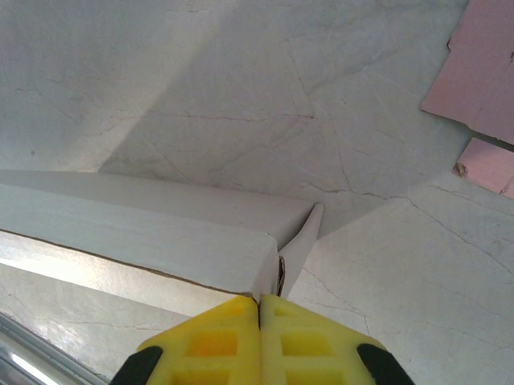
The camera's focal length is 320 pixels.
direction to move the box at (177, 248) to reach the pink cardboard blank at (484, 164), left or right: right
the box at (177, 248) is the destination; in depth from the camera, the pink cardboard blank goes closer
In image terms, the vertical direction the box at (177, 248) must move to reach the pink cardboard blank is up.
